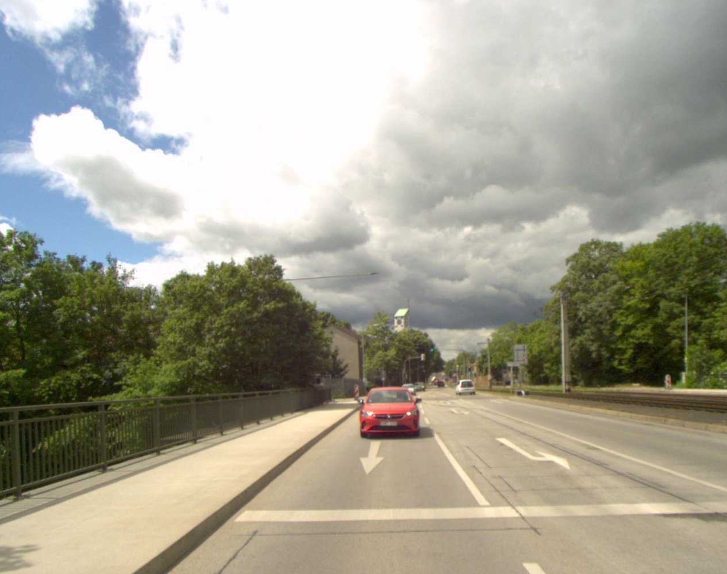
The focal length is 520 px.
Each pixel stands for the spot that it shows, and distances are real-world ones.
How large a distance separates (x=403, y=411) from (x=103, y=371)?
87.6 feet

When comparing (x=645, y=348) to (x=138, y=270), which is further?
(x=645, y=348)

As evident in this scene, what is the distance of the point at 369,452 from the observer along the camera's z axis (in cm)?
1208

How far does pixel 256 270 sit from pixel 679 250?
148ft

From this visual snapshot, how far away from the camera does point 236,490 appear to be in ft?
24.3

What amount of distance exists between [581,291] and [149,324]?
46.6 metres

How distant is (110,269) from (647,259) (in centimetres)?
5383

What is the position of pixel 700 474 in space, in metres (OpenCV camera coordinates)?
(5.80, 3.18, 8.28)

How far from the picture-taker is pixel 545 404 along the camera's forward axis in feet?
97.2

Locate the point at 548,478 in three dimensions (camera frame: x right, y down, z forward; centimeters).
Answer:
(323, 328, 848)

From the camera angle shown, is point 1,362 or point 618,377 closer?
point 1,362

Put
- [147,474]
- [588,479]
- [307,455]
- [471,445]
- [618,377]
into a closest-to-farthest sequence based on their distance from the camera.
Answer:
[588,479] → [147,474] → [307,455] → [471,445] → [618,377]

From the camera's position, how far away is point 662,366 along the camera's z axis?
179 feet

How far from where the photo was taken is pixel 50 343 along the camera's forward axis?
32368 mm

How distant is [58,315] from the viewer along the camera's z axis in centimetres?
3349

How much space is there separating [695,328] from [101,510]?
198 feet

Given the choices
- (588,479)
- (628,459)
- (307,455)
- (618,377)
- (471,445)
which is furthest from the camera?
(618,377)

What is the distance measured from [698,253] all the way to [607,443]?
4982 cm

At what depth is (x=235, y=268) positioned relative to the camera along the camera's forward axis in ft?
95.4

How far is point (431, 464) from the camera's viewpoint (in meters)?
10.2

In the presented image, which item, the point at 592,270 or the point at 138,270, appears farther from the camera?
the point at 592,270

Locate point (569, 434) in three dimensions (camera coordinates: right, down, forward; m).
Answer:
(6.20, 4.36, 14.82)

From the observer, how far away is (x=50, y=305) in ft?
118
